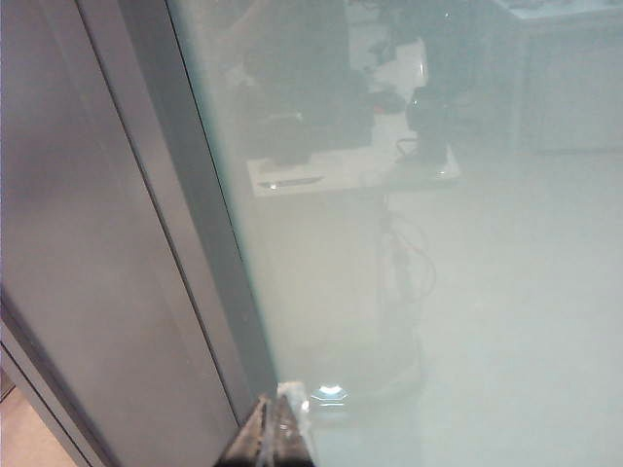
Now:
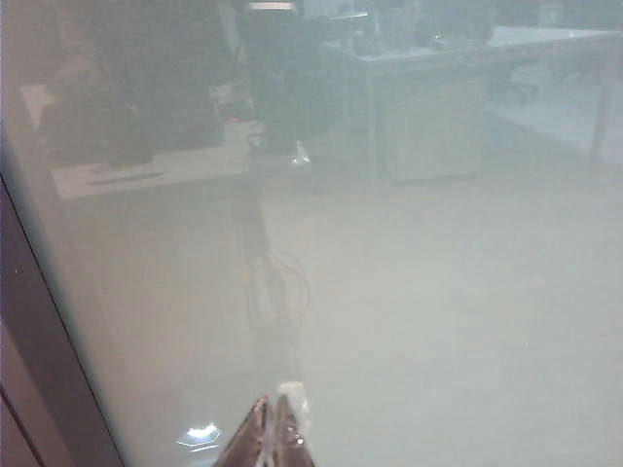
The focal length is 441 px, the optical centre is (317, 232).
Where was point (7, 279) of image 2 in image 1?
[241, 328]
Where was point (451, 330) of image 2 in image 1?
[600, 405]
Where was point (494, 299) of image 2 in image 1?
out of view
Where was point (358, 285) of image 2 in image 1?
[516, 359]
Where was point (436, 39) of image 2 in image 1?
out of view
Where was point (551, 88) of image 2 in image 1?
out of view
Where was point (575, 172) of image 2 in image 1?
out of view
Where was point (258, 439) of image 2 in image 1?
on the gripper
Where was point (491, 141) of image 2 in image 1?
out of view
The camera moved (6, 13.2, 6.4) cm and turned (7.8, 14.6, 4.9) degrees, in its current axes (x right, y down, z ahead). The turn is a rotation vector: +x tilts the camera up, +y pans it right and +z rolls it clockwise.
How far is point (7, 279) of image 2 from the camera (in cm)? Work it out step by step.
In image 1: (241, 328)
Lens distortion: small
With the camera's turn undone = (241, 328) rotated by (-7.8, -14.6, -4.9) degrees = (124, 417)
Shift in y = 417 - 279 = 138 px
Pixels from centre = 417 - 232 = 185 px
Depth = (focal length × move down - pixels from centre × move ahead) / shift = (441 × 13.2 - 185 × 6.4) / 138 = (5821.2 - 1184) / 138 = 4637.2 / 138 = 33.6 cm
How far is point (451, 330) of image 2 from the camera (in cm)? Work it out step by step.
In image 1: (600, 405)
Lens distortion: small
With the camera's turn undone = (600, 405) rotated by (-7.8, -14.6, -4.9) degrees = (487, 433)
Shift in y = 433 - 330 = 103 px
Pixels from centre = 433 - 232 = 201 px
Depth = (focal length × move down - pixels from centre × move ahead) / shift = (441 × 13.2 - 201 × 6.4) / 103 = (5821.2 - 1286.4) / 103 = 4534.8 / 103 = 44.0 cm
